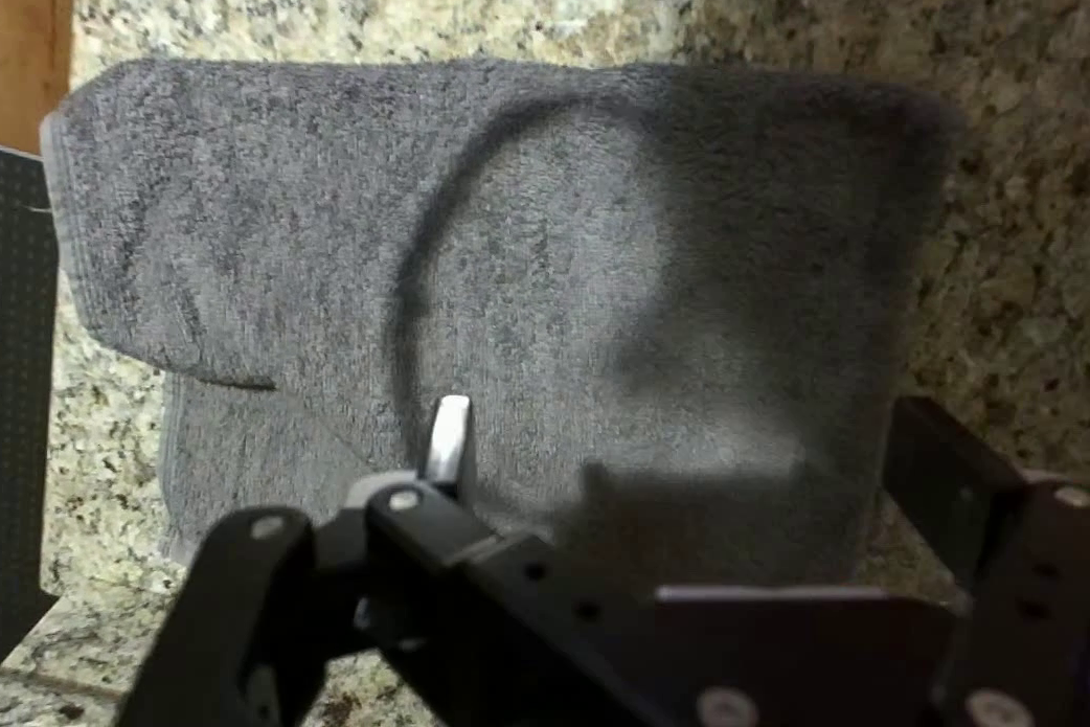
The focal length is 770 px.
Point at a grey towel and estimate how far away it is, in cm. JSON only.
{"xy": [288, 204], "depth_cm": 37.2}
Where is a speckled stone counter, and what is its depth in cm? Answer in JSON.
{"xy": [1072, 236], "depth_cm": 37.8}
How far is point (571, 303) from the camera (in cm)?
38.1
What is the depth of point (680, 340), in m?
0.387
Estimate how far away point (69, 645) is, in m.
0.410
